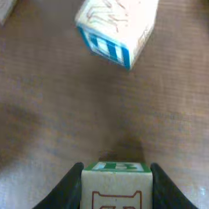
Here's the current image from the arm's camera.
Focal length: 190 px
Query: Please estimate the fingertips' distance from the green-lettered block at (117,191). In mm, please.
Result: The green-lettered block at (117,191) sits 19 mm from the gripper's fingertips.
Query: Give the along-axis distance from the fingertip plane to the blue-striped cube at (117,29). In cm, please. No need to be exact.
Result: Counting only the direction the gripper points, the blue-striped cube at (117,29) is ahead of the jaw tips by 2 cm.
